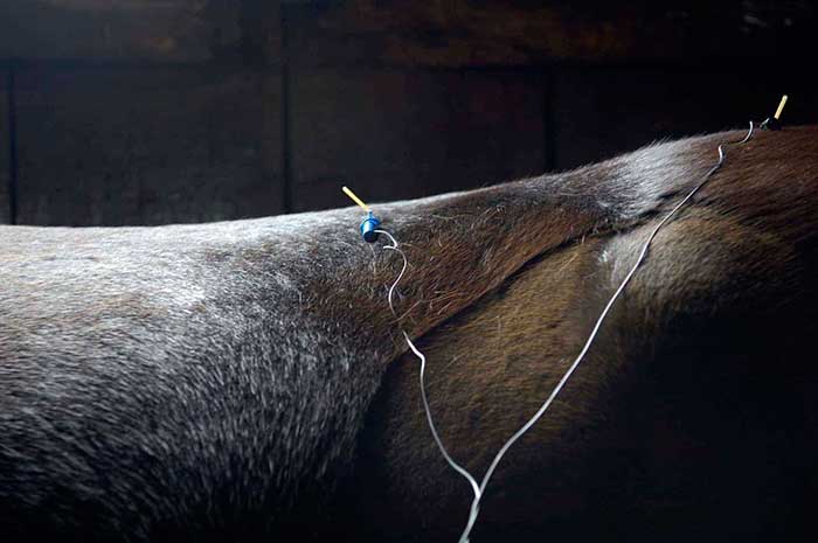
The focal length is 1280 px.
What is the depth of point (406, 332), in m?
1.127
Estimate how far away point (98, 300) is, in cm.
112.0
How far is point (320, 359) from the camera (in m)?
1.109
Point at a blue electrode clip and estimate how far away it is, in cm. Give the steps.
Position in the image: (367, 220)
Endpoints: (346, 187), (375, 241)
Apparent size = √((375 - 346)² + (241 - 187)²) = 61 px
Physical size ≈ 5.8 cm
Depth = focal length · physical size / apparent size = 1280 · 5.8 / 61 = 121.7 cm
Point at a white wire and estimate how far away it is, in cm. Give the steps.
Position in the image: (422, 373)
Endpoints: (380, 230), (476, 496)
Apparent size = √((476 - 380)² + (496 - 230)²) = 283 px
Physical size ≈ 22.6 cm
Depth = focal length · physical size / apparent size = 1280 · 22.6 / 283 = 102.2 cm
